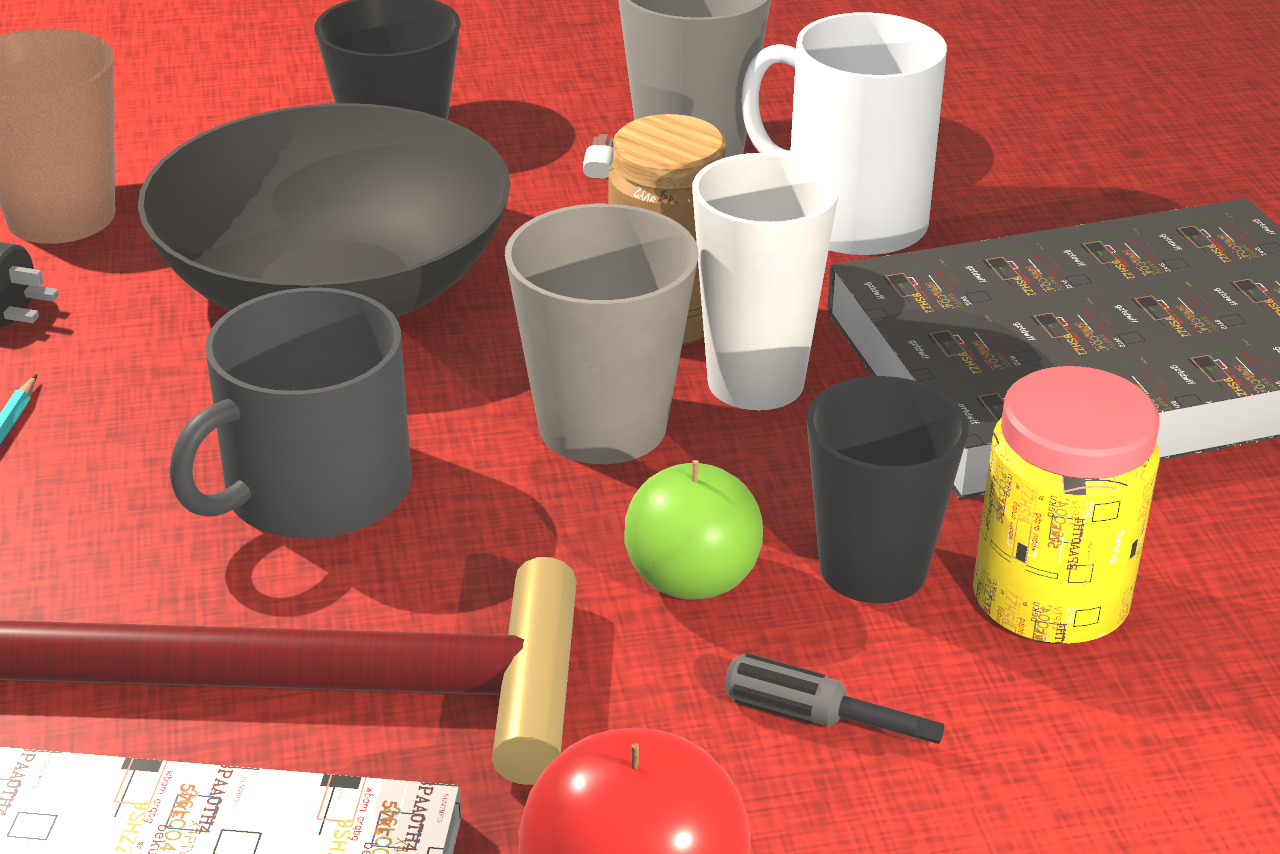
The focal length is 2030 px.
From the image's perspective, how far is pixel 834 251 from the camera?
114.5 centimetres

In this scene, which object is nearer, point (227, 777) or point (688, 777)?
point (688, 777)

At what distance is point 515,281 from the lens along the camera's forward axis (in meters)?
0.933

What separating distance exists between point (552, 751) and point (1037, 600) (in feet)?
0.718

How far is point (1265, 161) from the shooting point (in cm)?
123.4

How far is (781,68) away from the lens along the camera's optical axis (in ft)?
4.371

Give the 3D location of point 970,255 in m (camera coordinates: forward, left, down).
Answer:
(1.082, -0.176, -0.091)

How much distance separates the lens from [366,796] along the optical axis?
779 millimetres

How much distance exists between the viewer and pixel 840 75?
3.551ft

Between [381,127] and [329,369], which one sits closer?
[329,369]

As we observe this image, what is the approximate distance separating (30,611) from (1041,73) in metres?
0.755

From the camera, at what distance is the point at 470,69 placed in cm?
132.8

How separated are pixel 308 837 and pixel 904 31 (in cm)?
59.9

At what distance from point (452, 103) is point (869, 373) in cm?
38.3

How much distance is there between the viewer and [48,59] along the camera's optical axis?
1.154m

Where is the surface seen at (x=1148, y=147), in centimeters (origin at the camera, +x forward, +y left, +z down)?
(124.7, -31.2, -17.2)

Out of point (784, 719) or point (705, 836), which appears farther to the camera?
point (784, 719)
